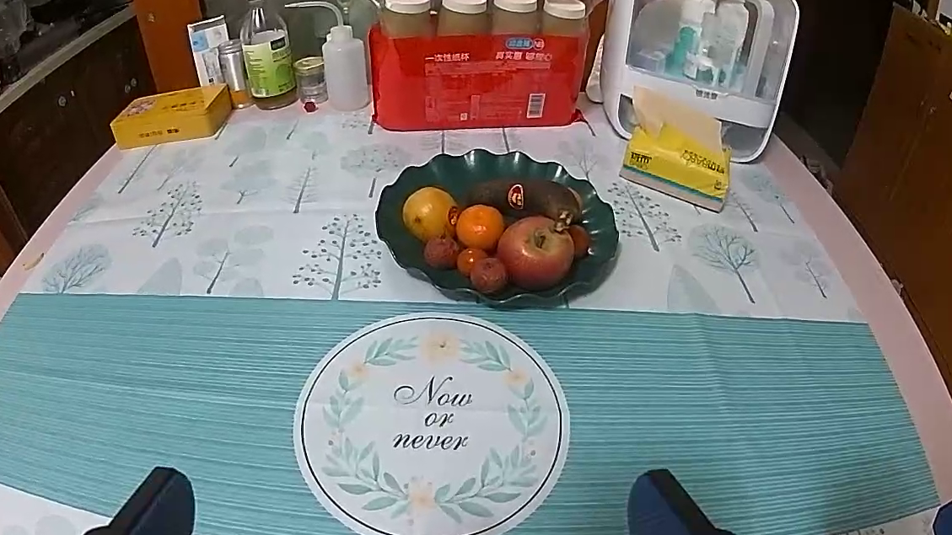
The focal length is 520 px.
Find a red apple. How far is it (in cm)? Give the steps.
Pixel: (537, 251)
Edges: (517, 221), (557, 284)
Apparent size = sqrt((557 - 517)**2 + (284 - 221)**2) = 75 px
Actual size ~ 6.3 cm
Depth = focal length * actual size / apparent size = 520 * 6.3 / 75 = 43.7 cm
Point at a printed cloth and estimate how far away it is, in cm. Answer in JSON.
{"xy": [156, 363], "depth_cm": 42.1}
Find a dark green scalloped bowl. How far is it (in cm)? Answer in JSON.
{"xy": [603, 254], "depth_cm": 46.0}
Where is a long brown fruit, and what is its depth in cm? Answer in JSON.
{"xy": [523, 196], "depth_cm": 47.4}
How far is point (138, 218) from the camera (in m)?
0.572
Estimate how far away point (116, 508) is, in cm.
32.9
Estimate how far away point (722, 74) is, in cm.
53.5
